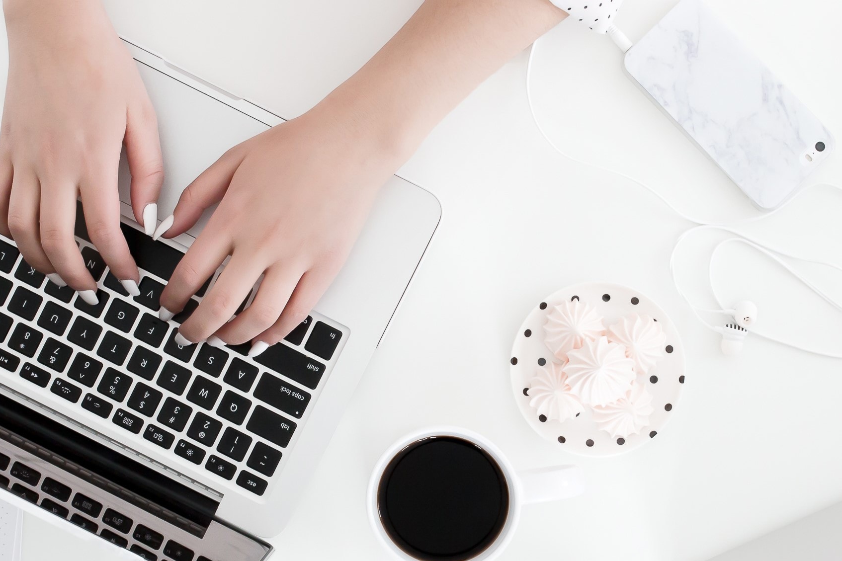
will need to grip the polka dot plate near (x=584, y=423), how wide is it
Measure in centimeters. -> Approx. 10.9 cm.
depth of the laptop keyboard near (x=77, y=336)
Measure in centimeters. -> Approx. 48.3 cm.
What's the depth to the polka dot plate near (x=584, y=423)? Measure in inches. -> Approx. 20.8 in.
